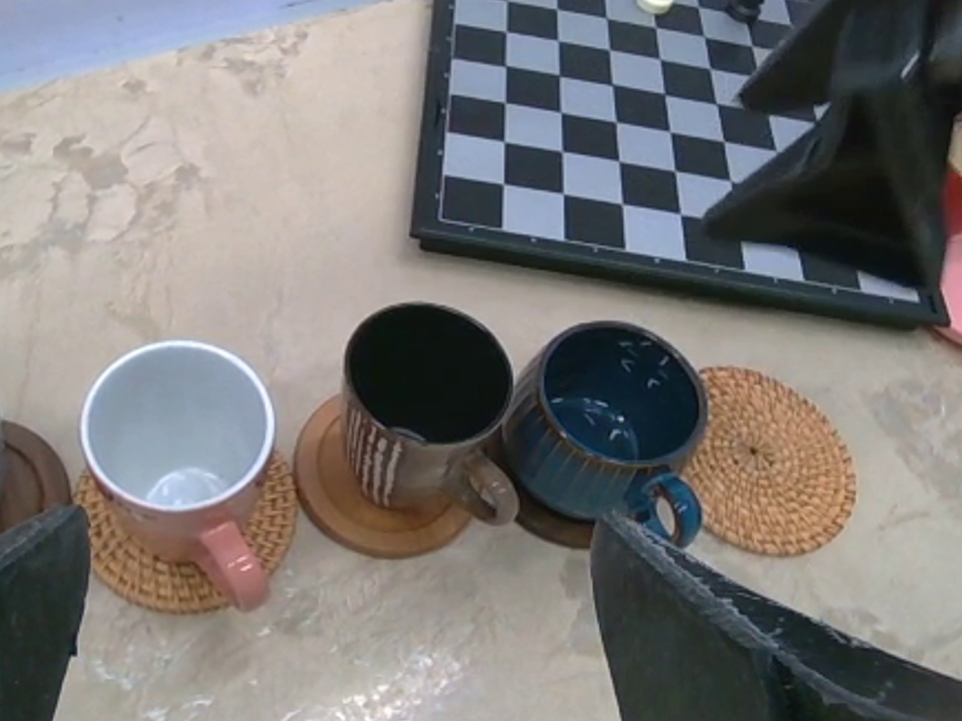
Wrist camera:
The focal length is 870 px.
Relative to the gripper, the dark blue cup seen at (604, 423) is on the right.
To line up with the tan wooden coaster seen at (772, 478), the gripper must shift right.
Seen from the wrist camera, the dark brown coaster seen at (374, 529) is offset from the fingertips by 0.004 m right.
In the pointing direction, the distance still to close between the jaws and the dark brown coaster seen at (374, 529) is 0.134 m.
